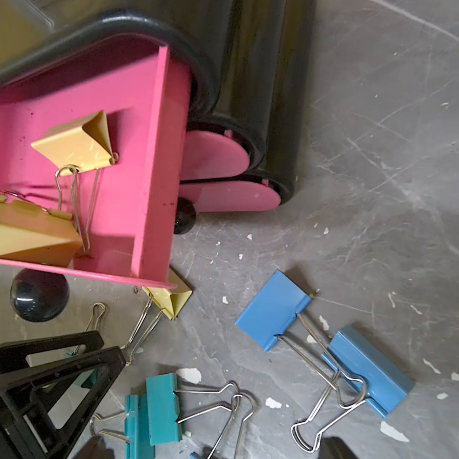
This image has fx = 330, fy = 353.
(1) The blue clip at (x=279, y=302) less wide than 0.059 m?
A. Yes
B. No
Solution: A. Yes
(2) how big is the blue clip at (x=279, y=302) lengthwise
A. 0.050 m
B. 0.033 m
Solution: A. 0.050 m
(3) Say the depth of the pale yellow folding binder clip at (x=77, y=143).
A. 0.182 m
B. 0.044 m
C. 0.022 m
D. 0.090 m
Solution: A. 0.182 m
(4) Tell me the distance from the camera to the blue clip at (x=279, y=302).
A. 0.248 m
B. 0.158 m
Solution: A. 0.248 m
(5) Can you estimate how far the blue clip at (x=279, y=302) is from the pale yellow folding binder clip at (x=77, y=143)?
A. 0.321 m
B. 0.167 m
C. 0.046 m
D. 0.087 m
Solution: B. 0.167 m
